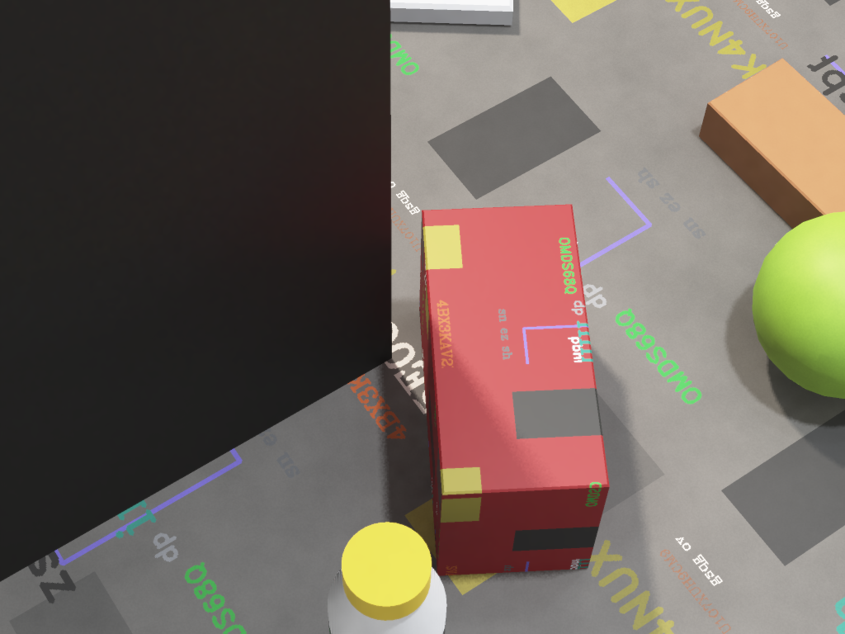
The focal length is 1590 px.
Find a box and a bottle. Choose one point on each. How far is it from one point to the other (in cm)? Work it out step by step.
Box: pixel (781, 142), depth: about 73.9 cm
Bottle: pixel (386, 585), depth: about 52.6 cm
Difference in the image plane: about 24.6 cm
Depth difference = 73.9 - 52.6 = 21.3 cm
Distance = sqrt(difference in the image plane^2 + depth difference^2) = sqrt(24.6^2 + 21.3^2) = 32.5 cm
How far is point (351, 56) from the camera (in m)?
0.522
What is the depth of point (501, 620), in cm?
64.4
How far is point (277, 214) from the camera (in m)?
0.566
